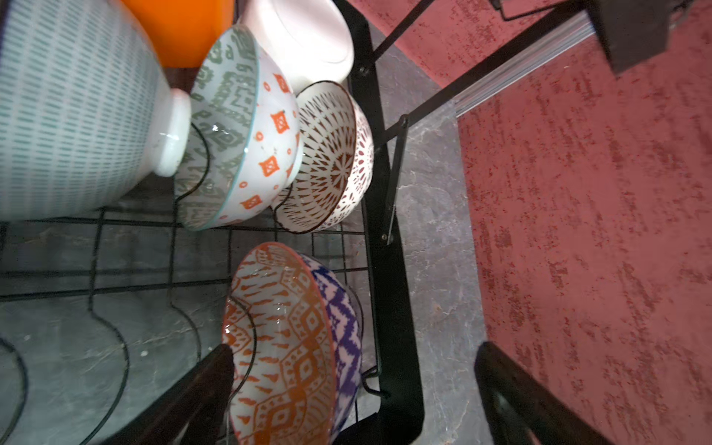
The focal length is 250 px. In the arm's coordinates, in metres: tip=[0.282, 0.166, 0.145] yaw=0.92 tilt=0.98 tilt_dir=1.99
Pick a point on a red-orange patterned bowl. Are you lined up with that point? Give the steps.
Red-orange patterned bowl: at (281, 347)
Going straight down, the gripper lands at: (326, 353)
Gap right in the picture: about 0.020 m, ignoring height (the point only appears left of the landing spot because of the viewpoint)
Gap up in the picture: about -0.008 m, ignoring height (the point only appears above the landing spot because of the viewpoint)
Picture right, in the arm's axes = (cos(yaw), sin(yaw)) = (cos(0.92), sin(0.92)) = (0.606, 0.796)
Picture up, in the arm's axes = (-sin(yaw), cos(yaw)) = (-0.796, 0.606)
Move = gap right * picture right + gap up * picture up = 0.020 * (0.606, 0.796) + (-0.008) * (-0.796, 0.606) = (0.018, 0.011) m
Goal = tip + move = (0.282, 0.166) + (0.018, 0.011) = (0.300, 0.177) m
Length of the move = sqrt(0.018^2 + 0.011^2) = 0.021 m
Lined up (within 0.02 m)? 0.021 >= 0.02, so no
